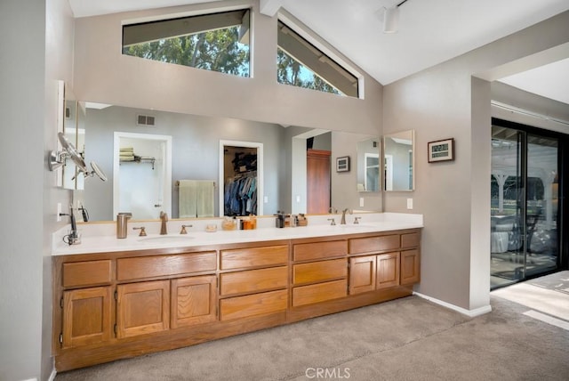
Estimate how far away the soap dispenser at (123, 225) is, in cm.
239.1
